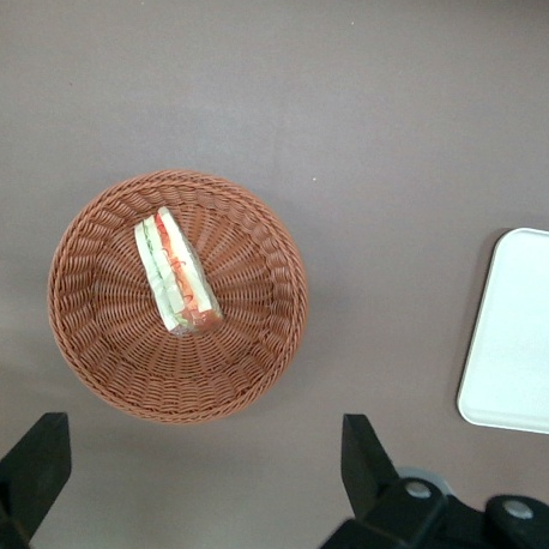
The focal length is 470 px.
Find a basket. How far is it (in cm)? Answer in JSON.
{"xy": [97, 337], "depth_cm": 56.6}
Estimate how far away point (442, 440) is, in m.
0.626
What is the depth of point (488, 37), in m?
0.545
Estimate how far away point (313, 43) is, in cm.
53.8
